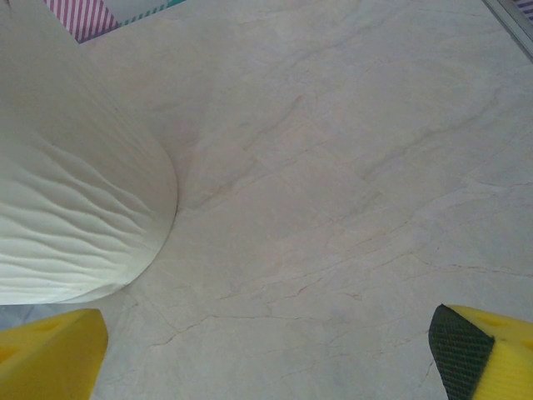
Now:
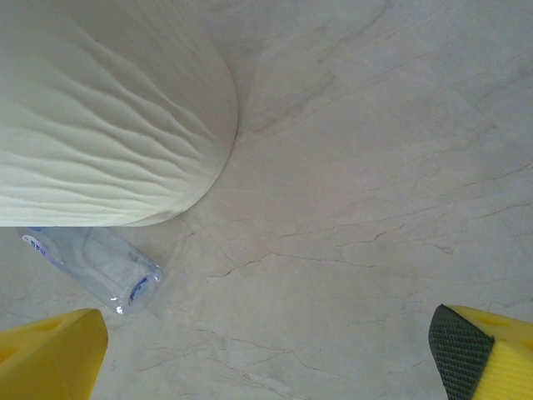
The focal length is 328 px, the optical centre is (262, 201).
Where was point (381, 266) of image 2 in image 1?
[306, 317]
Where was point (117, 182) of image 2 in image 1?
[63, 256]
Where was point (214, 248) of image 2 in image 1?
[157, 317]
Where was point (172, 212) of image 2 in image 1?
[116, 285]
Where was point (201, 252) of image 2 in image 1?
[144, 321]
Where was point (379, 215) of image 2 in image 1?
[300, 272]
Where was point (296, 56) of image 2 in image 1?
[225, 145]
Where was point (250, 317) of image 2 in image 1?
[192, 382]
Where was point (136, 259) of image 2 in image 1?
hidden
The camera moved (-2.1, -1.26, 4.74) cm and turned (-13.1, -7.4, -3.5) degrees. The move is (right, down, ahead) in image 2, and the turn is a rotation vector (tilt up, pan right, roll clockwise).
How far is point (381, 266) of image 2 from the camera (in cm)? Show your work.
Match in image 1: (306, 317)
Lens distortion: small
Corrected for the turn = (306, 317) rotated by (13.1, 7.4, 3.5) degrees = (342, 243)
Parallax in x = 342 − 381 = -39 px
Pixels from centre = 342 − 262 = 80 px
Depth = (focal length × move right − pixels from centre × move ahead) / parallax = (328 × (-2.1) − 80 × 4.74) / (-39) = (-688.8 − 379.2) / (-39) = -1068 / (-39) = 27.4 cm
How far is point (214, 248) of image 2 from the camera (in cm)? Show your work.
Match in image 1: (157, 317)
Lens distortion: small
Corrected for the turn = (157, 317) rotated by (13.1, 7.4, 3.5) degrees = (202, 231)
Parallax in y = 231 − 248 = -17 px
Pixels from centre = 231 − 201 = 30 px
Depth = (focal length × move down − pixels from centre × move ahead) / parallax = (328 × (-1.26) − 30 × 4.74) / (-17) = (-413.28 − 142.2) / (-17) = -555.48 / (-17) = 32.7 cm
